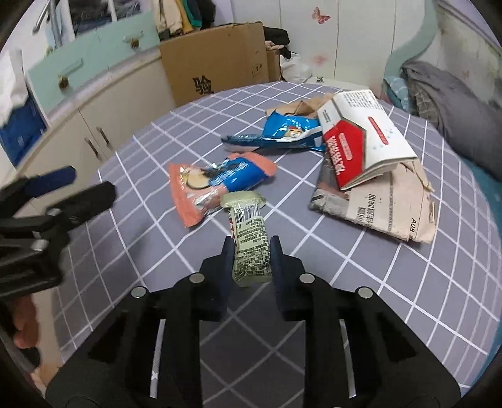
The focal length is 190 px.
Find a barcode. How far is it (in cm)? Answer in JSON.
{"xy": [243, 214], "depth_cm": 13.5}
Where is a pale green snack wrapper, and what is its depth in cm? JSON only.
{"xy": [251, 264], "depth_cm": 11.4}
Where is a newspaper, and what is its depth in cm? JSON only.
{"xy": [394, 204], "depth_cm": 11.7}
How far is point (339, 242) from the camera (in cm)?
12.3
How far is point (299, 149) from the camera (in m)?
0.19
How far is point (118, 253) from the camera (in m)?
0.13
